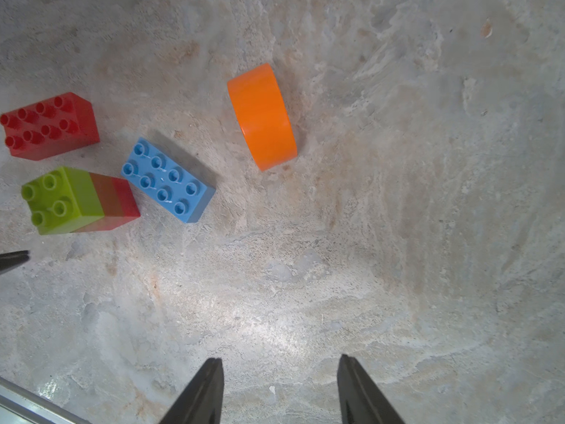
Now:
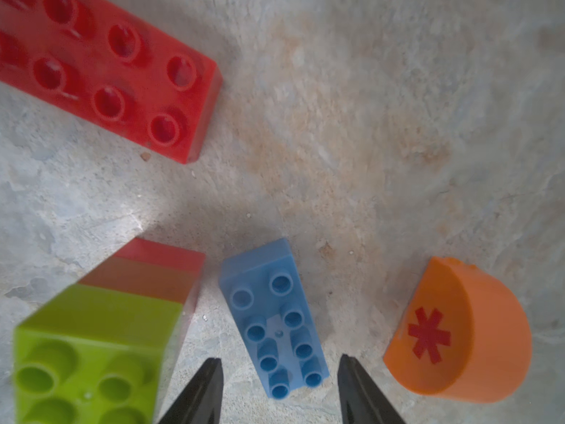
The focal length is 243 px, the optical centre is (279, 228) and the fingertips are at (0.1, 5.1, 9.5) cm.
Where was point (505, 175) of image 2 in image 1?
[234, 23]
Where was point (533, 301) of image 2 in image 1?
[327, 60]
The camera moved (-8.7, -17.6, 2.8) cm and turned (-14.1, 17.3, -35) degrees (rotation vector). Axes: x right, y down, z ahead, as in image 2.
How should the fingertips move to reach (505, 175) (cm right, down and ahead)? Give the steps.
Match in image 1: (234, 23)
Lens distortion: small
Corrected for the turn = (234, 23) rotated by (14.1, -17.3, 35) degrees = (329, -123)
Shift in y = -123 − 175 = -298 px
Pixels from centre = -123 − 228 = -351 px
Depth = (focal length × move down − pixels from centre × move ahead) ÷ shift = (243 × (-17.6) − (-351) × 2.8) ÷ (-298) = (-4276.8 − (-982.8)) ÷ (-298) = -3294 ÷ (-298) = 11.1 cm
Right of the camera = (x − centre x) × depth ÷ focal length = (505 − 279) × 11.1 ÷ 243 = 10.3 cm
Down from the camera = (y − centre y) × depth ÷ focal length = (175 − 228) × 11.1 ÷ 243 = -2.4 cm
Offset = (right, down, depth) − fingertips = (10.3, -2.4, 11.1) − (0.1, 5.1, 9.5) = (10.2, -7.5, 1.6) cm
Between the fingers? no
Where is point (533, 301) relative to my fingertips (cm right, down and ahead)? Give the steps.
Match in image 1: (327, 60)
Lens distortion: small
Corrected for the turn = (327, 60) rotated by (14.1, -17.3, 35) degrees = (376, 24)
Shift in y = 24 − 301 = -277 px
Pixels from centre = 24 − 228 = -204 px
Depth = (focal length × move down − pixels from centre × move ahead) ÷ shift = (243 × (-17.6) − (-204) × 2.8) ÷ (-277) = (-4276.8 − (-571.2)) ÷ (-277) = -3705.6 ÷ (-277) = 13.4 cm
Right of the camera ≈ 14.1 cm
Down from the camera ≈ 3.7 cm
Offset = (right, down, depth) − fingertips = (14.1, 3.7, 13.4) − (0.1, 5.1, 9.5) = (14.0, -1.4, 3.9) cm
Between the fingers? no
